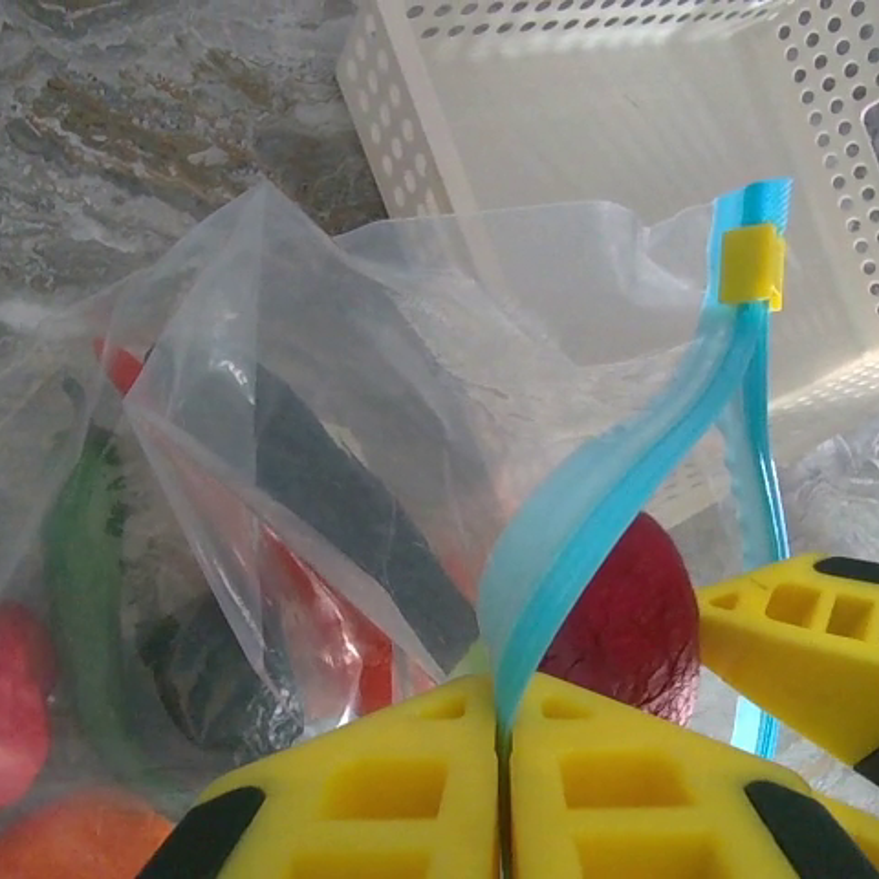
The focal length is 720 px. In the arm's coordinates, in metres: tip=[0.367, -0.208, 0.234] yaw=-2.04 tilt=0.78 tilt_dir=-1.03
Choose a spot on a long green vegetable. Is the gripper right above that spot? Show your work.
Long green vegetable: at (86, 586)
Where the gripper would land: (249, 627)
Error right in the image ≈ -0.056 m
Error up in the image ≈ 0.015 m
Image right, in the arm's axes = (cos(yaw), sin(yaw)) = (cos(-2.04), sin(-2.04)) = (-0.452, -0.892)
Image up, in the arm's axes = (-sin(yaw), cos(yaw)) = (0.892, -0.452)
Move = error right · image right + error up · image up = -0.056 · (-0.452, -0.892) + 0.015 · (0.892, -0.452) = (0.039, 0.043) m
Target = tip + move = (0.367, -0.208) + (0.039, 0.043) = (0.406, -0.165) m
Distance to move = √(0.039² + 0.043²) = 0.058 m
Lined up (within 0.02 m)? 0.058 ≥ 0.02, so no
